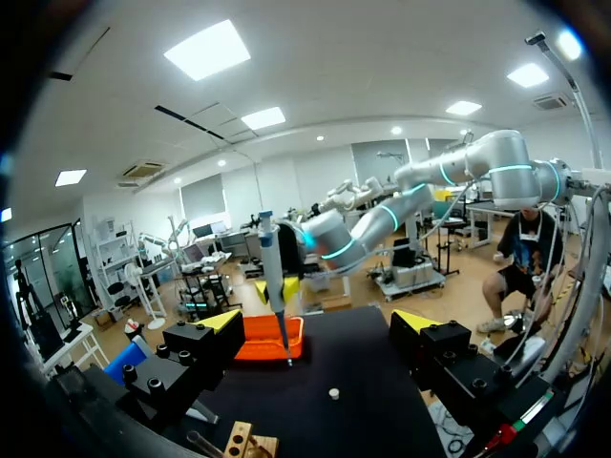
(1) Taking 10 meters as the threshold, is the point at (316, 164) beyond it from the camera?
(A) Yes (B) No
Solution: B
